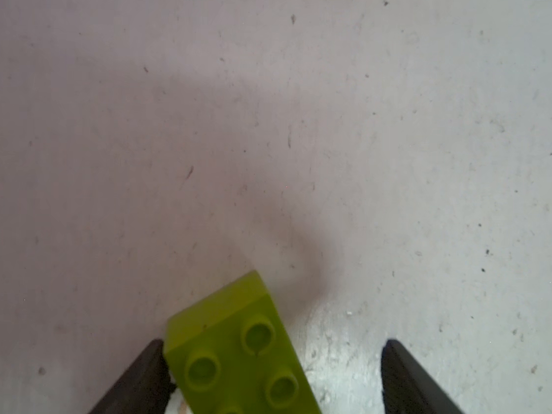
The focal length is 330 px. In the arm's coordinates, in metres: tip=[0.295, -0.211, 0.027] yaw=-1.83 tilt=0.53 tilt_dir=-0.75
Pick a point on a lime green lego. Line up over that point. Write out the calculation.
Lime green lego: pixel (230, 356)
Spot straight below the gripper: (271, 364)
Error right in the picture ~ -0.011 m
Error up in the picture ~ 0.004 m
Picture right, in the arm's axes = (cos(yaw), sin(yaw)) = (cos(-1.83), sin(-1.83)) = (-0.256, -0.967)
Picture up, in the arm's axes = (-sin(yaw), cos(yaw)) = (0.967, -0.256)
Move = error right * picture right + error up * picture up = -0.011 * (-0.256, -0.967) + 0.004 * (0.967, -0.256) = (0.007, 0.010) m
New position = tip + move = (0.295, -0.211) + (0.007, 0.010) = (0.302, -0.201) m
Distance to move = sqrt(0.007**2 + 0.010**2) = 0.012 m
Lined up before moving (within 0.02 m)? 0.012 < 0.02, so yes
